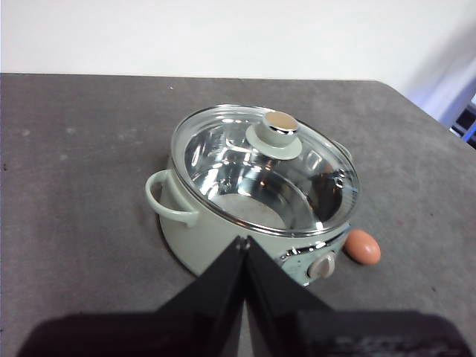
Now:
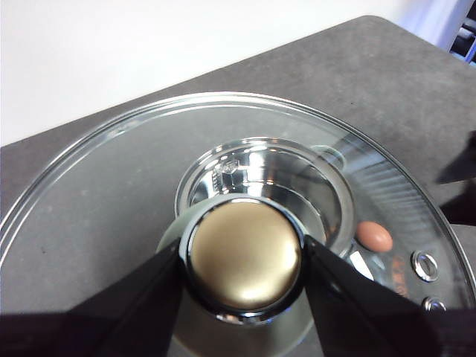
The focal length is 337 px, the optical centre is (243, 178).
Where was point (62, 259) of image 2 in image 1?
[24, 180]
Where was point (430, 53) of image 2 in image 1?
[429, 123]
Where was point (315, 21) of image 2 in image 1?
[332, 69]
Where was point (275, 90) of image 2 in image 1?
[284, 108]
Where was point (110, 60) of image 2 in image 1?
[139, 27]
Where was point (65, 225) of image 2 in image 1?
[39, 153]
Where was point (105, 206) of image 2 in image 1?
[88, 149]
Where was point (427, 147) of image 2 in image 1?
[419, 191]
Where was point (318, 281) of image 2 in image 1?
on the gripper
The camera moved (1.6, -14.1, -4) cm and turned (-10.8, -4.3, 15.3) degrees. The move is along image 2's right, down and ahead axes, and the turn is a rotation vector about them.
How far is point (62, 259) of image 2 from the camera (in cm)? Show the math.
Same point in image 1: (24, 180)
Lens distortion: small
Without the rotation = (24, 180) rotated by (10.8, 4.3, -15.3) degrees = (58, 170)
Shift in y = 170 − 259 = -89 px
Pixels from centre = 170 − 178 = -8 px
Depth = (focal length × move down − pixels from centre × move ahead) / shift = (337 × (-14.1) − (-8) × (-4)) / (-89) = (-4751.7 − 32) / (-89) = -4783.7 / (-89) = 53.7 cm
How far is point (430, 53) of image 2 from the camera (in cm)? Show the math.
Same point in image 1: (429, 123)
Lens distortion: small
Without the rotation = (429, 123) rotated by (10.8, 4.3, -15.3) degrees = (444, -6)
Shift in y = -6 − 53 = -59 px
Pixels from centre = -6 − 178 = -184 px
Depth = (focal length × move down − pixels from centre × move ahead) / shift = (337 × (-14.1) − (-184) × (-4)) / (-59) = (-4751.7 − 736) / (-59) = -5487.7 / (-59) = 93.0 cm
